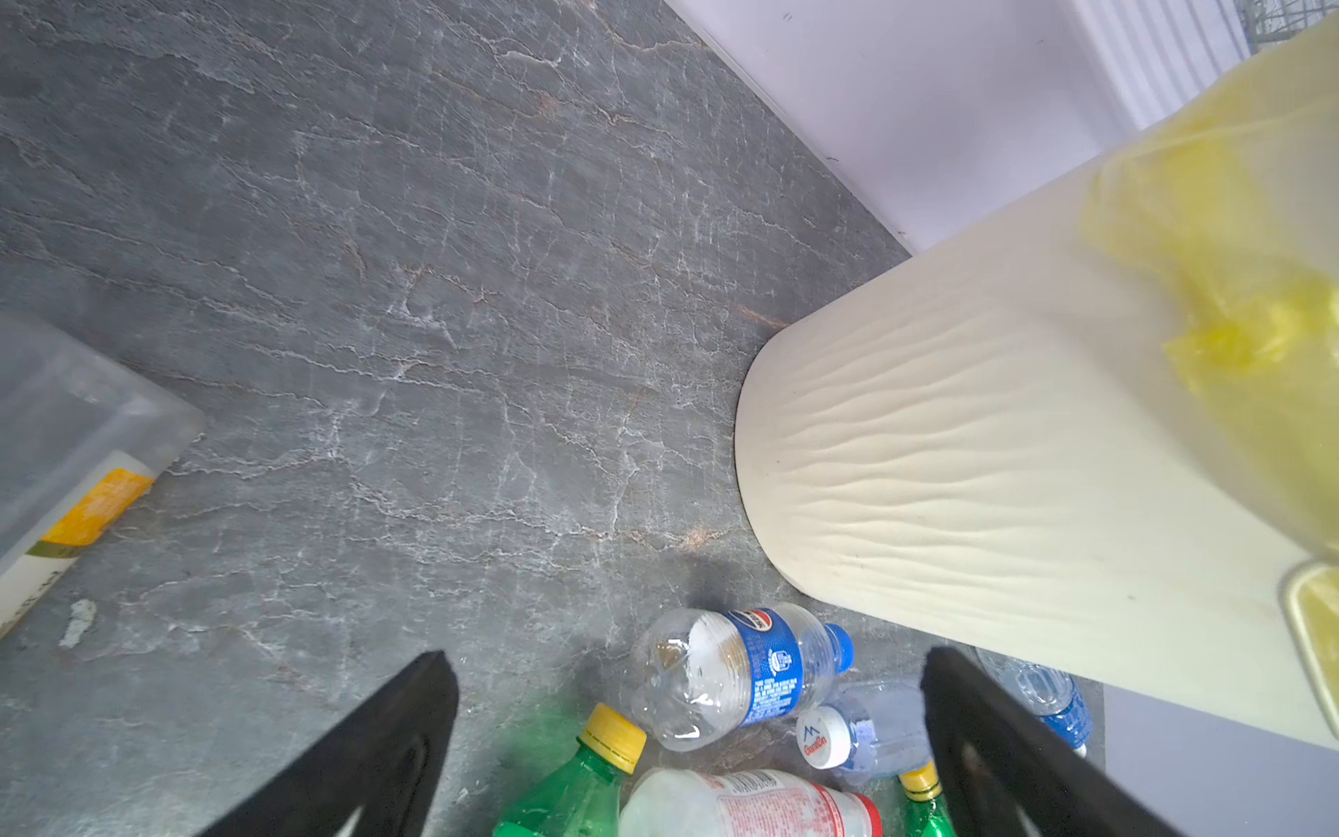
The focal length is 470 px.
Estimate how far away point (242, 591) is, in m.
0.195
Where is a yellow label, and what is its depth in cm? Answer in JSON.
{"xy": [123, 483], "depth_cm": 15.6}
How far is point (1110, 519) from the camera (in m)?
0.160
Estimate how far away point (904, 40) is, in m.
0.392
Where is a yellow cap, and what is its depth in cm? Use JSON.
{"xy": [611, 734], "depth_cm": 22.8}
